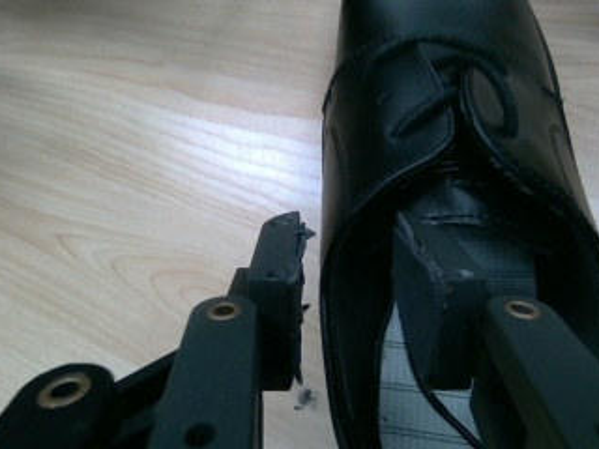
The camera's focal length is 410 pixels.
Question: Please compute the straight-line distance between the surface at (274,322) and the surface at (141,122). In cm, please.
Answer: They're about 22.6 centimetres apart.

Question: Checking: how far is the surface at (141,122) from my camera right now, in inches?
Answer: The surface at (141,122) sits about 10.4 inches away.

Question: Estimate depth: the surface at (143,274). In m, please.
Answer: Roughly 0.237 metres.

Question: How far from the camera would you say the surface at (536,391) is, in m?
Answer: Somewhere near 0.052 metres.

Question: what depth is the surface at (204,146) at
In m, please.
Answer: Approximately 0.245 metres.

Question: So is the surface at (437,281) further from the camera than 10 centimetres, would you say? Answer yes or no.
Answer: No.

